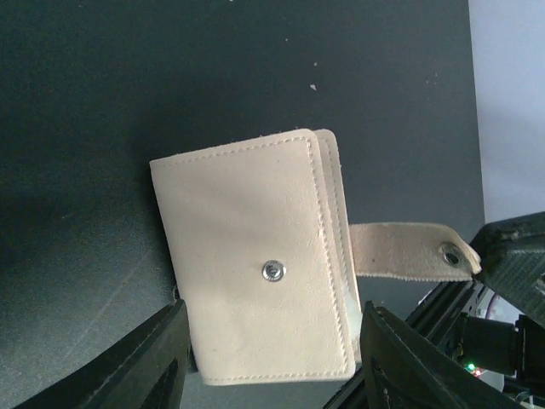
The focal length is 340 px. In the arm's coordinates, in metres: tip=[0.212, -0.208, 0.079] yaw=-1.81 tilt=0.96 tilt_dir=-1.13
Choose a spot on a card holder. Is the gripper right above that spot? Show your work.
Card holder: at (267, 255)
Spot straight below the gripper: (152, 293)
Gap right in the image ≈ 0.022 m
Gap up in the image ≈ 0.018 m
Image right, in the arm's axes = (cos(yaw), sin(yaw)) = (cos(-1.81), sin(-1.81)) = (-0.237, -0.972)
Image up, in the arm's axes = (-sin(yaw), cos(yaw)) = (0.972, -0.237)
Move = gap right · image right + gap up · image up = 0.022 · (-0.237, -0.972) + 0.018 · (0.972, -0.237) = (0.012, -0.026) m
Goal = tip + move = (0.212, -0.208) + (0.012, -0.026) = (0.224, -0.234) m
Length of the move = √(0.012² + (-0.026)²) = 0.029 m
Lined up (within 0.02 m)? 0.029 ≥ 0.02, so no
